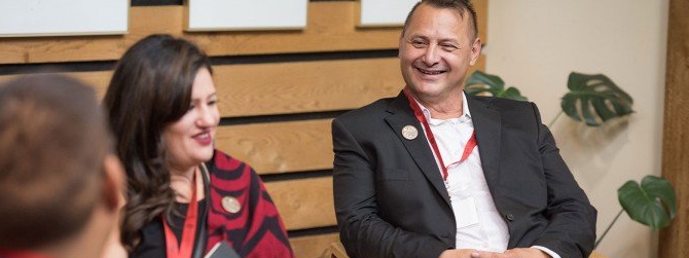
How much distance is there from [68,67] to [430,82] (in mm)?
1421

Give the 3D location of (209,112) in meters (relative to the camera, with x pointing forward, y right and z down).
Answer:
(2.38, -0.32, -0.04)

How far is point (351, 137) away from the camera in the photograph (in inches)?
124

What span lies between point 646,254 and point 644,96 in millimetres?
709

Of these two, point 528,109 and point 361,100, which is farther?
point 361,100

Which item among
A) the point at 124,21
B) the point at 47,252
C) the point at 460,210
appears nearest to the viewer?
the point at 47,252

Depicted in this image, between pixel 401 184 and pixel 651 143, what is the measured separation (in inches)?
72.3

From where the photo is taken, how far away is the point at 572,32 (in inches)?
179

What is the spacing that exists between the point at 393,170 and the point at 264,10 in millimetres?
1241

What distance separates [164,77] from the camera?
91.3 inches

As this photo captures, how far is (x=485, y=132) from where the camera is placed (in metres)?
3.23

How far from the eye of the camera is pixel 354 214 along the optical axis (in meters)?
3.06

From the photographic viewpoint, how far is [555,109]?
182 inches

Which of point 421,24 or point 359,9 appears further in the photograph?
point 359,9

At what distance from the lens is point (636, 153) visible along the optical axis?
4.51m

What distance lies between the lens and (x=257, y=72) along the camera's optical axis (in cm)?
413

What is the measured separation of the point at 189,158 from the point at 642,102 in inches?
105

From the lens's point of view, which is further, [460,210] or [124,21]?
[124,21]

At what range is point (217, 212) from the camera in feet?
8.20

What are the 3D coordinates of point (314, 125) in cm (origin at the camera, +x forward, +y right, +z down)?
(429, -13, -1)

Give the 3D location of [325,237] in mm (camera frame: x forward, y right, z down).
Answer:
(4382, -83, 473)

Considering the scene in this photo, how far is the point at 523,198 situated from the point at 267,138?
1.37 metres

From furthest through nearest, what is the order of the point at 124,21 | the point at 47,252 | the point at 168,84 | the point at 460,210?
the point at 124,21, the point at 460,210, the point at 168,84, the point at 47,252
